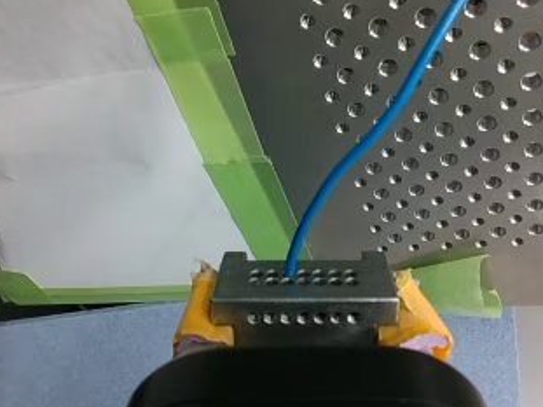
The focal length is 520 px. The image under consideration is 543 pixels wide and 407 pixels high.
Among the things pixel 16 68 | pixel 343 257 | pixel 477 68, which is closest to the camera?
pixel 477 68

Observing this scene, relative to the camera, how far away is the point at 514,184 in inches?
11.03

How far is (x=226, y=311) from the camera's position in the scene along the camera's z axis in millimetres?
117

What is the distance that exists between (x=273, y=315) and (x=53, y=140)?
0.278 meters

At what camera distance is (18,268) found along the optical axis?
0.491m

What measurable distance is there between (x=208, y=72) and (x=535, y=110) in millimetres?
161

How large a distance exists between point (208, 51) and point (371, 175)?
111 mm

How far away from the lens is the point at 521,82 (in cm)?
23.7

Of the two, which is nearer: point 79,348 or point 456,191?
point 456,191

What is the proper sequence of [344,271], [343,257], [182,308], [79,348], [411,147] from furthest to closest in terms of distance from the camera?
[79,348] → [182,308] → [343,257] → [411,147] → [344,271]

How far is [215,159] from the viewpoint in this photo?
0.320m

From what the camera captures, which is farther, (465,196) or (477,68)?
(465,196)

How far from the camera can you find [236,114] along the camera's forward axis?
0.290 meters

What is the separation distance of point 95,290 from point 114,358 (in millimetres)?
80

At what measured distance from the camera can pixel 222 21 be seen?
0.822 ft

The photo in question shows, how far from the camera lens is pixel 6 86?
32.4cm

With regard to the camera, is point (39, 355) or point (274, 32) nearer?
point (274, 32)

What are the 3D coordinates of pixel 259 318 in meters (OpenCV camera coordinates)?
(-0.003, 0.026, 0.119)

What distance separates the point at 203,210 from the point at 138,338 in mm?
205

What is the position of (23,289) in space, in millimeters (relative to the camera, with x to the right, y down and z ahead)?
(-237, 82, 515)

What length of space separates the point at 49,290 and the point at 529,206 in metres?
0.426

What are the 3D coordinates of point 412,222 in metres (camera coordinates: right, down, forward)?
(0.087, 0.012, 0.320)

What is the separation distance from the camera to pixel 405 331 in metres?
0.116
